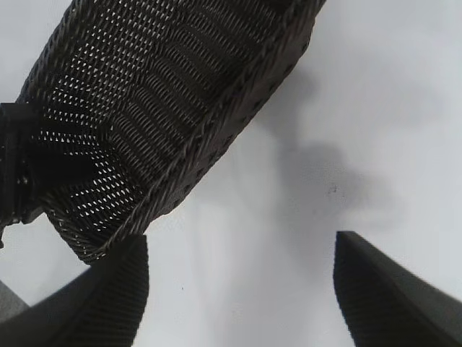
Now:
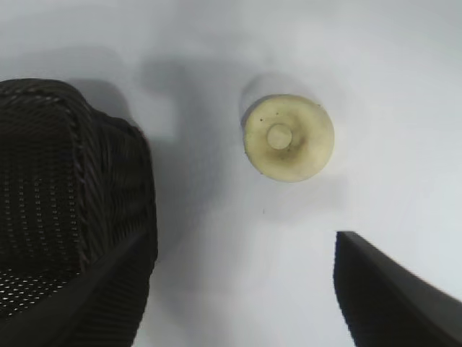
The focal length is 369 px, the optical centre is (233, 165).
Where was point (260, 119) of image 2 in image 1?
out of view
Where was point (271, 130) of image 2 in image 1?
out of view
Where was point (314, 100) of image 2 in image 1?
out of view
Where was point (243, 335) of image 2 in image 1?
out of view
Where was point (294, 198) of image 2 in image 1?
out of view
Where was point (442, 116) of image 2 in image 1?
out of view
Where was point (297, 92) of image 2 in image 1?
out of view
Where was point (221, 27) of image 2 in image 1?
out of view
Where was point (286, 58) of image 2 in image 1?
out of view
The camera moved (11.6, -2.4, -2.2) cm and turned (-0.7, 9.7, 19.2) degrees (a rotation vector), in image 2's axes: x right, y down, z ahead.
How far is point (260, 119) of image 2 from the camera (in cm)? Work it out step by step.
Match in image 1: out of view, so can't triangulate
Depth by eye ≈ 25.7 cm
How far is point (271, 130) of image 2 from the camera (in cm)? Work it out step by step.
Match in image 1: out of view, so can't triangulate
Depth by eye ≈ 25.6 cm
